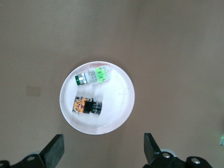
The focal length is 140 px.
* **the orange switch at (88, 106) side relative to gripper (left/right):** Left.
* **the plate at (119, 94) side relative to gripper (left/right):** Right.
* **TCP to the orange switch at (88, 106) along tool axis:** 15 cm.
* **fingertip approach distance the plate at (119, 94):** 20 cm.
